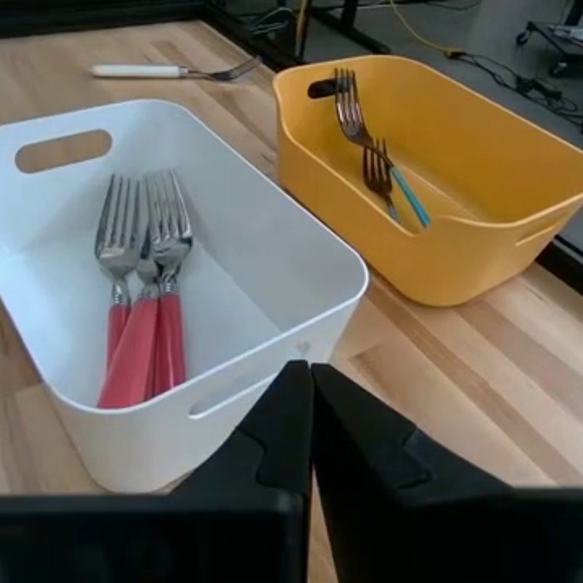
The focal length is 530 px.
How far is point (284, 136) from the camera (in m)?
0.37
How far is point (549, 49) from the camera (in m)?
3.39
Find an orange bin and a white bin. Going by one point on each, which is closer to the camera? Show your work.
Orange bin: pixel (502, 180), depth ≈ 38.3 cm
White bin: pixel (272, 276), depth ≈ 29.3 cm
Depths: 29.3 < 38.3
Closer to the camera: white bin
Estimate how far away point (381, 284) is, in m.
0.35
